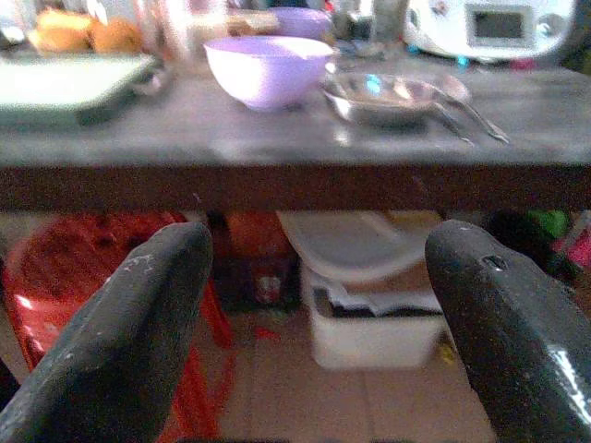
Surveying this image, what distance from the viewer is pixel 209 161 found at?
0.332 metres

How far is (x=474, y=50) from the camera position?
2.204ft

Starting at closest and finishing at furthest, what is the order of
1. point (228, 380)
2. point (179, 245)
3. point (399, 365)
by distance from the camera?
point (179, 245) → point (228, 380) → point (399, 365)

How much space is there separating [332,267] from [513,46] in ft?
1.792

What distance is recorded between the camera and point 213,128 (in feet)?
1.204

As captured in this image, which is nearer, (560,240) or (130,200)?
(130,200)

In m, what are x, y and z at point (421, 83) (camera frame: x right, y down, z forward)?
(0.142, -0.160, 0.438)

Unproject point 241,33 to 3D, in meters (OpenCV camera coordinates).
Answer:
(-0.101, -0.318, 0.635)

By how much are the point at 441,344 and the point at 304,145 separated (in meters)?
0.833

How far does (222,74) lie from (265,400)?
750 mm

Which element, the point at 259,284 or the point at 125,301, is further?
the point at 259,284

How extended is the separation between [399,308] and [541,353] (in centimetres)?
80.4

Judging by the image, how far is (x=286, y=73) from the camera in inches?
14.56

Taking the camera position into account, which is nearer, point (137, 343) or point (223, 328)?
point (137, 343)

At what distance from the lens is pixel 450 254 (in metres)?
0.089

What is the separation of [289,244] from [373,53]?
0.484m

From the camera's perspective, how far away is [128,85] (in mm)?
437

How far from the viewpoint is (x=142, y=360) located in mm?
62

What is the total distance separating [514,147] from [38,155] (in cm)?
43.0

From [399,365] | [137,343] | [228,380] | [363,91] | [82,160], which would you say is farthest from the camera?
[399,365]

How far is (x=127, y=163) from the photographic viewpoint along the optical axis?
0.327m

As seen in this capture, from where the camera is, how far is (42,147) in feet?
1.061

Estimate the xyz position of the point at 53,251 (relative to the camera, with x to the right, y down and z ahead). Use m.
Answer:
(-0.393, 0.050, 0.589)
